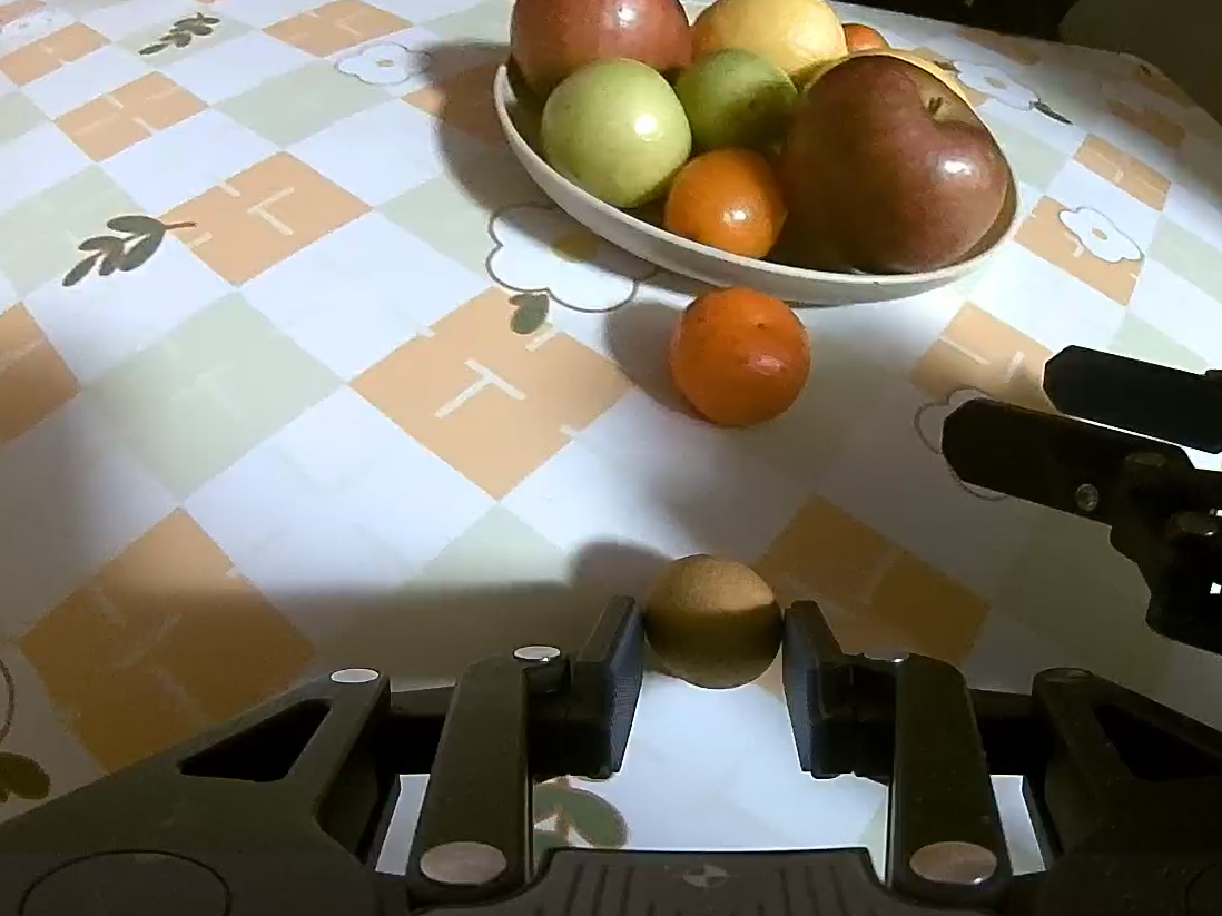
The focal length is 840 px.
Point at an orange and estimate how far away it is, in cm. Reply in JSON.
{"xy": [739, 355], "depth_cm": 20.8}
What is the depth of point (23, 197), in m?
0.23
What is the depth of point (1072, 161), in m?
0.39
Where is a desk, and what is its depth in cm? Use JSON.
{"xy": [169, 394], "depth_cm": 19.1}
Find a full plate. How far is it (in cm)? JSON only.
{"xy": [614, 227], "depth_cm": 23.4}
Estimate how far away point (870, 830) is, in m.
0.16
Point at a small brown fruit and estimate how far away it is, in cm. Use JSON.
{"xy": [711, 619], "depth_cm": 14.9}
